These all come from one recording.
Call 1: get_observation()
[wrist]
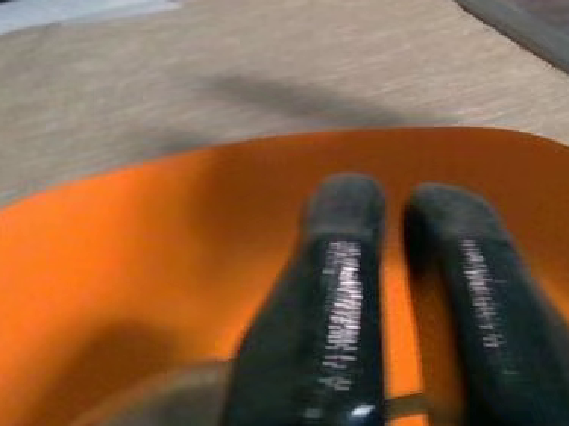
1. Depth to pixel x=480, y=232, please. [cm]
7.7
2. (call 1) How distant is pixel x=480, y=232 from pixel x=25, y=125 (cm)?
25.6
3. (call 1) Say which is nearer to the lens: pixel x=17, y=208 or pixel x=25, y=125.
pixel x=17, y=208
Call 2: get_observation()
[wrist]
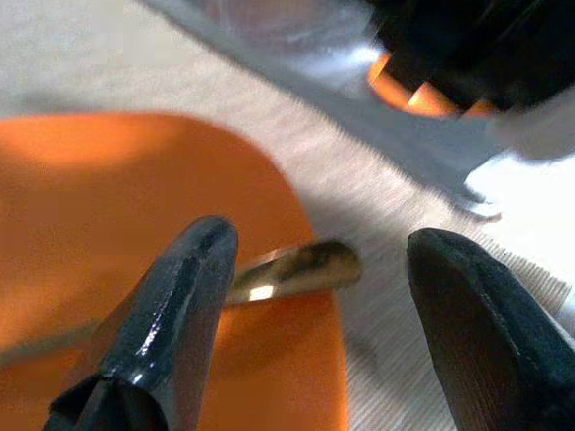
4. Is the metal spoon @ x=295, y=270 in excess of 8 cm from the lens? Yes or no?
Yes.
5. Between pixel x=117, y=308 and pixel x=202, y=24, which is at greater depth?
pixel x=202, y=24
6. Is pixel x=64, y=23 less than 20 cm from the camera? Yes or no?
No.
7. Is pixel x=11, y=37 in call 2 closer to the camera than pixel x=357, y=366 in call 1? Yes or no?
No.
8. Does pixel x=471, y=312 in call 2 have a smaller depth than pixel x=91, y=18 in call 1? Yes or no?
Yes.
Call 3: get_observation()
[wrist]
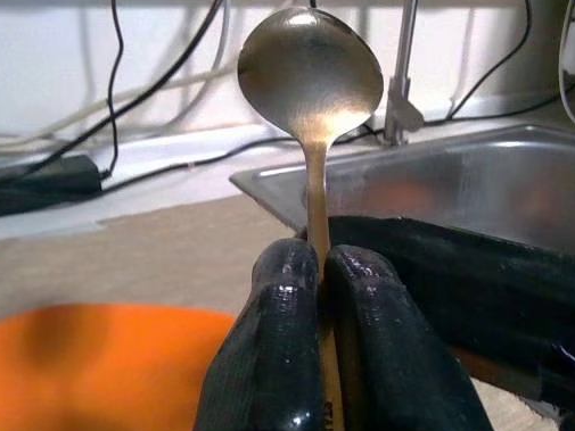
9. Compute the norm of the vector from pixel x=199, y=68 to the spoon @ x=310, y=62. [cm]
42.1
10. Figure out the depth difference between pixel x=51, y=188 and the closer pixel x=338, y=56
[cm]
29.8
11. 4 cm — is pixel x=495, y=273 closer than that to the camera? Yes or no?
No.
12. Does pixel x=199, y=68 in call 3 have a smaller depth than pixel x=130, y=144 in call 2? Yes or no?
No.
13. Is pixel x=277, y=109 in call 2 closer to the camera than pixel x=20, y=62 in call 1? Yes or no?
Yes.
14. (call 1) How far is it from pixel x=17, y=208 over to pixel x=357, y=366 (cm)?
19.1
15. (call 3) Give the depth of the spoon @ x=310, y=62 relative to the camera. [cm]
13.8
